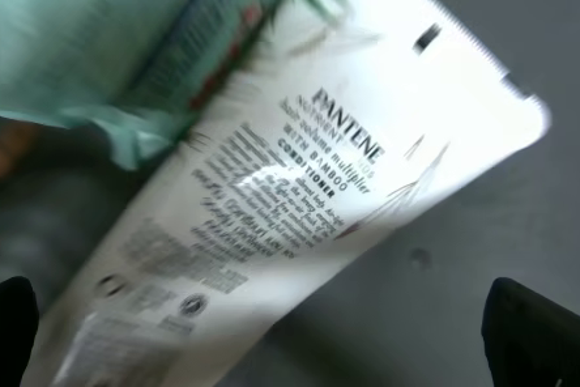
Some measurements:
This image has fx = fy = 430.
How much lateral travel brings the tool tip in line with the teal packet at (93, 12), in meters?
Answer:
left by 0.030 m
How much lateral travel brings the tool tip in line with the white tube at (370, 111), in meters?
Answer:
right by 0.030 m
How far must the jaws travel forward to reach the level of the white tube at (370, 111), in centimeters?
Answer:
2.9 cm
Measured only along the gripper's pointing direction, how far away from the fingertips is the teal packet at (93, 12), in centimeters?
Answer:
1.4 cm
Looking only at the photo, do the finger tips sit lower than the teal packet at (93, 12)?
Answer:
yes
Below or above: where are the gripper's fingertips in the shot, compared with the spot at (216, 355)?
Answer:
above
